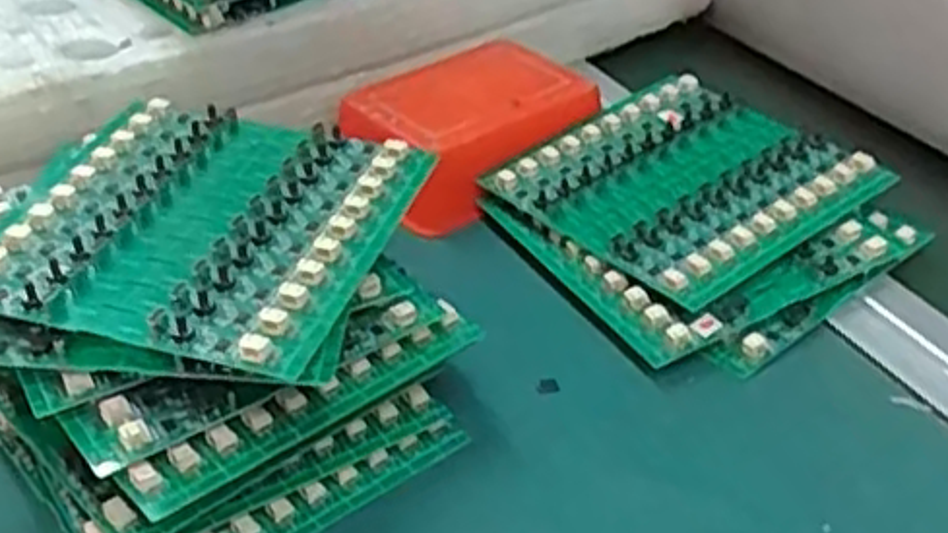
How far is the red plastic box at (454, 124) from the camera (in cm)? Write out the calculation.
Edges: (403, 225), (600, 93)
Actual size ≈ 12.2 cm
Size in pixels = √((600 - 403)² + (225 - 93)²) = 237 px
Focal length ≈ 1100 px
Depth = focal length × actual size / size in pixels = 1100 × 12.2 / 237 = 56.6 cm
